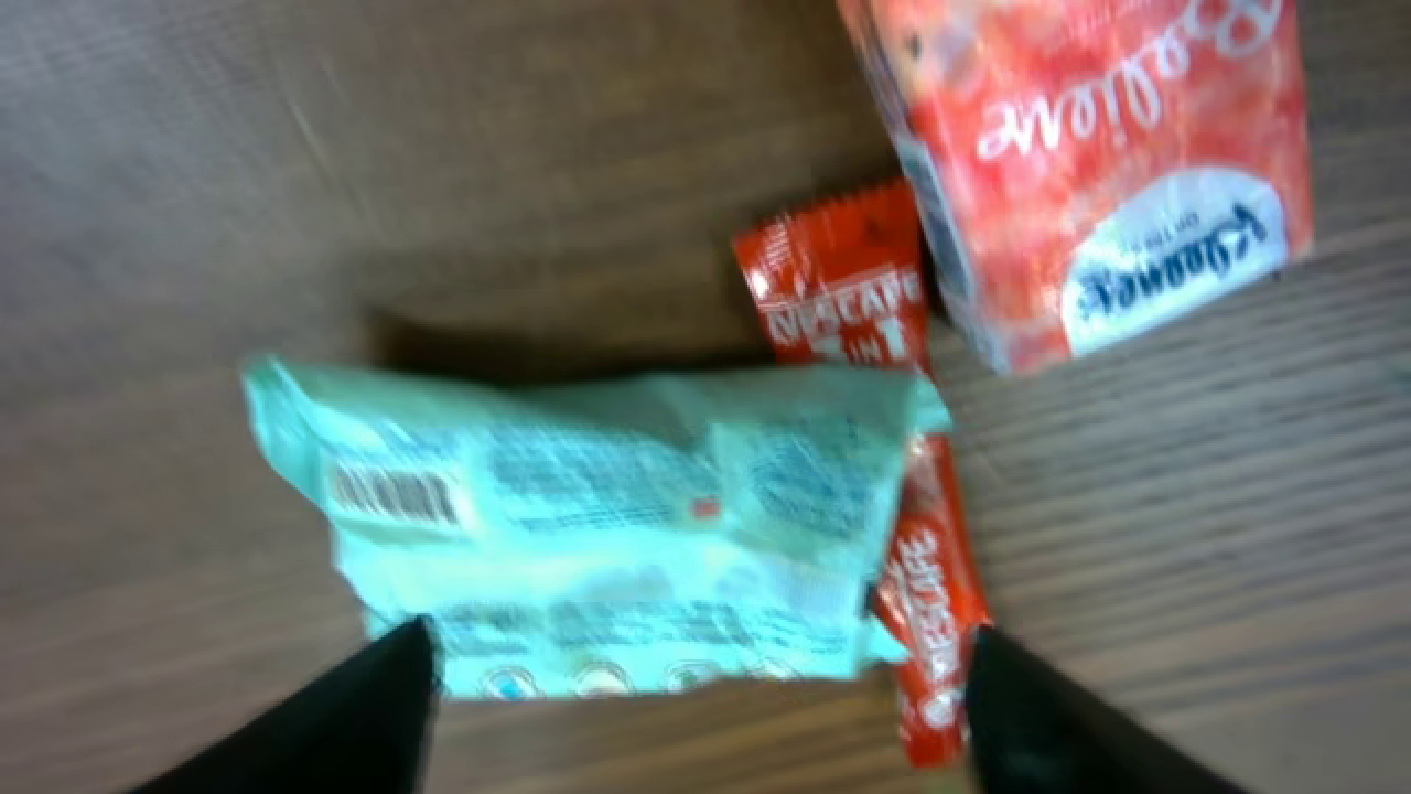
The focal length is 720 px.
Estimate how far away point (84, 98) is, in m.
0.121
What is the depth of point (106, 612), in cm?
17.2
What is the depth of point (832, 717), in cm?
20.2
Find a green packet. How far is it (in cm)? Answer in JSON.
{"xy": [625, 528], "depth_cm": 13.2}
